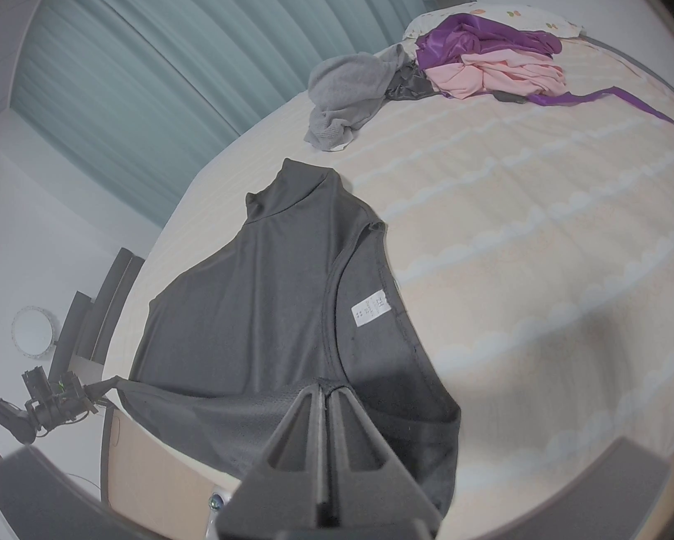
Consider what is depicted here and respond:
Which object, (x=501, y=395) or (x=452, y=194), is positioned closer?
(x=501, y=395)

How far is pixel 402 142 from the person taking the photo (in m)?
0.276

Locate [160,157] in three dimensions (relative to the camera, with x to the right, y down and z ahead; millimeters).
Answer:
(-1515, -997, 1374)

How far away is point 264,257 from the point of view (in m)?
0.277

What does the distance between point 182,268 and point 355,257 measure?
1.540 feet

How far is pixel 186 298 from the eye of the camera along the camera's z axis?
358 mm

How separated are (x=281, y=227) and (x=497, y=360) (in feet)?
0.929

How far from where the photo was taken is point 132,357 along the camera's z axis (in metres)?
0.402

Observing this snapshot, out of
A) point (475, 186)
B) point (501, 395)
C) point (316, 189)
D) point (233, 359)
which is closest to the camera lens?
point (501, 395)

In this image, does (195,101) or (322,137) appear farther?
(195,101)

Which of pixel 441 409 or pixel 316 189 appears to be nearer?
pixel 441 409

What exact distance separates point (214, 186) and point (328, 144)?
1.884 ft

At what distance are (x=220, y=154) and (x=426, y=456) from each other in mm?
1526

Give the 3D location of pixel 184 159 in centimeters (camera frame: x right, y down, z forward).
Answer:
(-127.2, -95.9, 144.0)

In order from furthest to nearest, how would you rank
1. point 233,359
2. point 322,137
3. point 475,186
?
point 322,137 > point 233,359 > point 475,186

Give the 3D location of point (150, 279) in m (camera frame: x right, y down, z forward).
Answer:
(-0.664, 0.029, 0.604)

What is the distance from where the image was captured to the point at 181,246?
555 millimetres

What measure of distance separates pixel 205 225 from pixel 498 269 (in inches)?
24.28

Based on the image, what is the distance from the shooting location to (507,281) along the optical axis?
0.443ft

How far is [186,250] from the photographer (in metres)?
0.503

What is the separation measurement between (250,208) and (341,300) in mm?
276

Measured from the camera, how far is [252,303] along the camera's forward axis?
246 mm

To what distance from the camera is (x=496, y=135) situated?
0.663 ft
